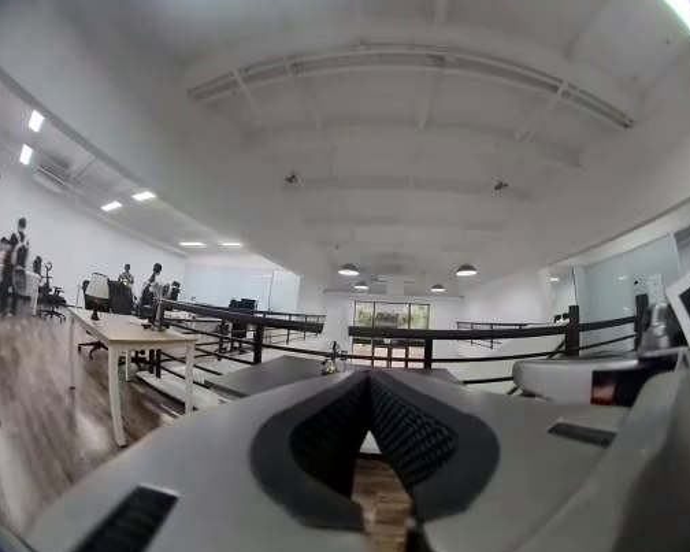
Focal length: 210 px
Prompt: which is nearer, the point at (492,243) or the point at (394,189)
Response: the point at (394,189)

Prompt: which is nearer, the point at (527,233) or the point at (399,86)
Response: the point at (399,86)

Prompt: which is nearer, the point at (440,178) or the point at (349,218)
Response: the point at (440,178)

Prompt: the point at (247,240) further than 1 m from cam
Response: yes

